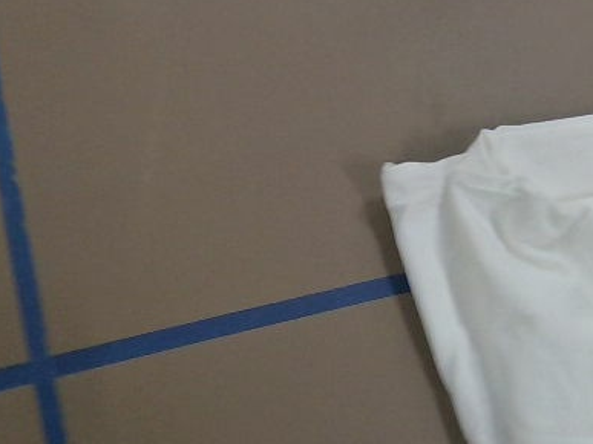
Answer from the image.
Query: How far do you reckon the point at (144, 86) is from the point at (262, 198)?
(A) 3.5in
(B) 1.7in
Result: A
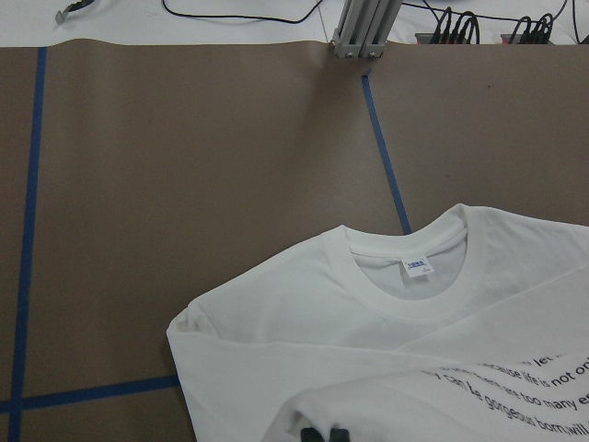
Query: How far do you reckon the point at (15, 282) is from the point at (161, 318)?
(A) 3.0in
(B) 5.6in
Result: B
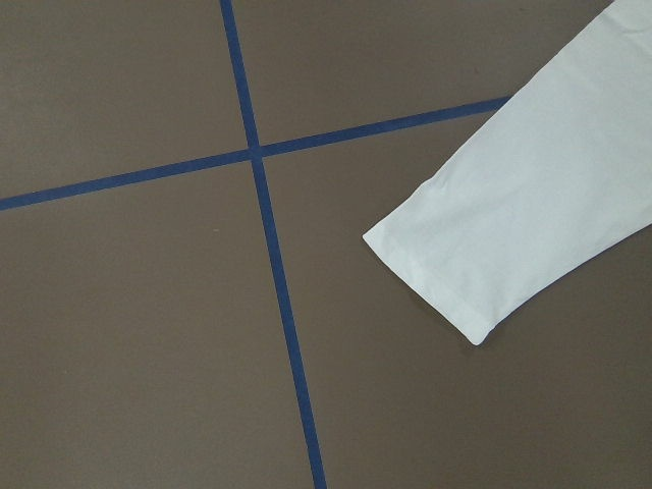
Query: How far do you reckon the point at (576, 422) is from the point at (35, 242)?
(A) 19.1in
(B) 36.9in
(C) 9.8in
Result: A
